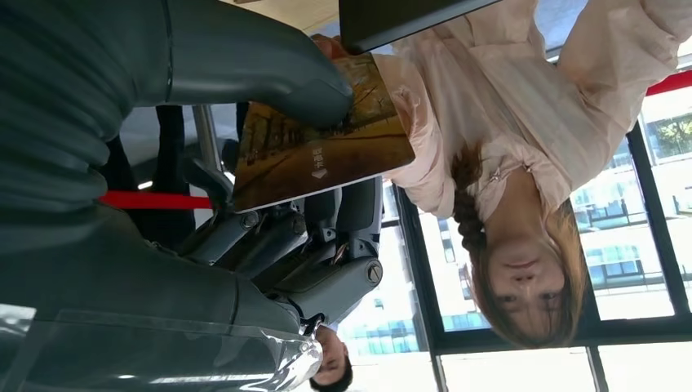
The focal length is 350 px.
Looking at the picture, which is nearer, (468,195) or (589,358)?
(468,195)

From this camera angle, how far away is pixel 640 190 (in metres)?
2.685

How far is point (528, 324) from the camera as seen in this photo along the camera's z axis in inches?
24.47

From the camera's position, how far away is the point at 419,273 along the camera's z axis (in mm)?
3432

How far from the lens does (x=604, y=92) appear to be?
1.987 feet

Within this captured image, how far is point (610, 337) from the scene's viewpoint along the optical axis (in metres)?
2.776

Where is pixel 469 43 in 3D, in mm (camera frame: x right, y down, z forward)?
(231, -292, 651)

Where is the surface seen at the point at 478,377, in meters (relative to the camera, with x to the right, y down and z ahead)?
(1.235, 1.645, 3.241)

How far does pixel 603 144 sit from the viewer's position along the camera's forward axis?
0.634 metres

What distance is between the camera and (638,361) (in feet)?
8.936

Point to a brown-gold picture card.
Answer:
(326, 156)

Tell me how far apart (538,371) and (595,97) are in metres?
3.182

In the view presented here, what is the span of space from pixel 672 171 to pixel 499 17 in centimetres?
292.3

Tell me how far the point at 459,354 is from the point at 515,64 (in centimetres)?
325.3

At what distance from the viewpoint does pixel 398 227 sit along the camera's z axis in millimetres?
3510

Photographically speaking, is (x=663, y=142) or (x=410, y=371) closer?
(x=663, y=142)

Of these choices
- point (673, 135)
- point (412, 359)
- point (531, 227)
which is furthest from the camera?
point (412, 359)

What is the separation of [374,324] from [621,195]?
247.9 centimetres
